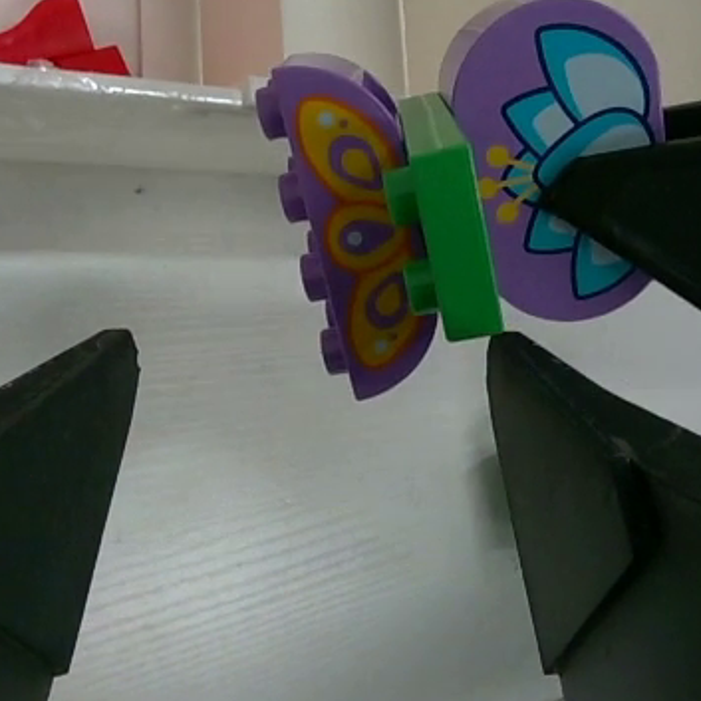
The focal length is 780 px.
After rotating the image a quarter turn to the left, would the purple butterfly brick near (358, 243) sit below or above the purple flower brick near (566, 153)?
below

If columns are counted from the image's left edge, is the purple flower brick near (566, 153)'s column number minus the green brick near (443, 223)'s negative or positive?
positive

